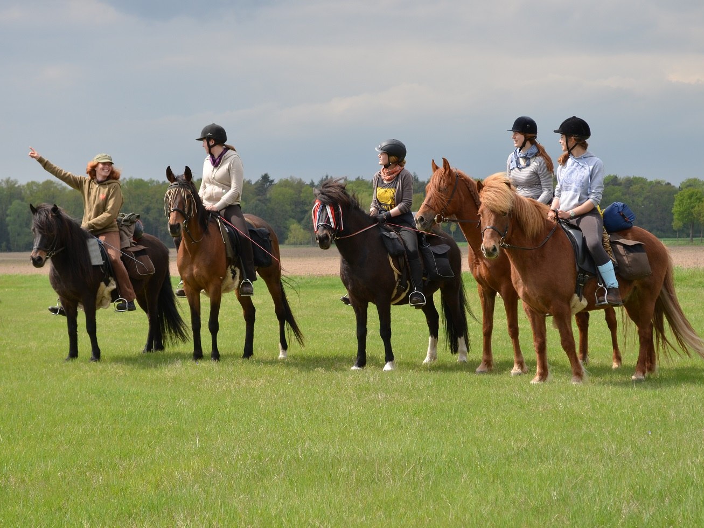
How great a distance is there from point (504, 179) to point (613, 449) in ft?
12.4

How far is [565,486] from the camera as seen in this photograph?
5.23 m

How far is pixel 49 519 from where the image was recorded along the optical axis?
4.88 meters

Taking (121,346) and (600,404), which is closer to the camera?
(600,404)

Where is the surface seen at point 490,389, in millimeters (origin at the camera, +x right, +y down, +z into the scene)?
(1639, 1483, 9119)

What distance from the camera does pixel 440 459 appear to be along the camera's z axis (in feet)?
19.7

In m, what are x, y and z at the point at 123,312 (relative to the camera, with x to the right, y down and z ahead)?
(-7.11, 1.52, 23.96)

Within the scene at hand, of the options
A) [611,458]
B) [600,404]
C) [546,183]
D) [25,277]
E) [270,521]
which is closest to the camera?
[270,521]

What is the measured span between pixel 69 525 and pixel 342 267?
6720 mm

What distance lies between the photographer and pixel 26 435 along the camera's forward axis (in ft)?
23.4

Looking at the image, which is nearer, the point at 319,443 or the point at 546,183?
the point at 319,443

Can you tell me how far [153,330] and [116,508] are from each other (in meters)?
8.80

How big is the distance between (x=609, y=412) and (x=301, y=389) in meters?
3.59

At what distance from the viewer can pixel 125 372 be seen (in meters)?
10.9

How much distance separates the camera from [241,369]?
10928 mm

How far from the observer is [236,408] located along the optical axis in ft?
26.9

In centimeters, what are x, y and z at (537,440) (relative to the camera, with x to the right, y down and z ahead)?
(158, 151, 655)

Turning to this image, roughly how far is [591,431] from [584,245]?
10.2ft

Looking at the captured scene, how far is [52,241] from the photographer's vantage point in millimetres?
11431

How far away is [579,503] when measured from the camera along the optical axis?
4.90 meters

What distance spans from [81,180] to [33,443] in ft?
22.7

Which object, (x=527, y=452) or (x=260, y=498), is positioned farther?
(x=527, y=452)

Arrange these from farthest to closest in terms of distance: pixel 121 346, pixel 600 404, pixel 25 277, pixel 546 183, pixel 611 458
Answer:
1. pixel 25 277
2. pixel 121 346
3. pixel 546 183
4. pixel 600 404
5. pixel 611 458
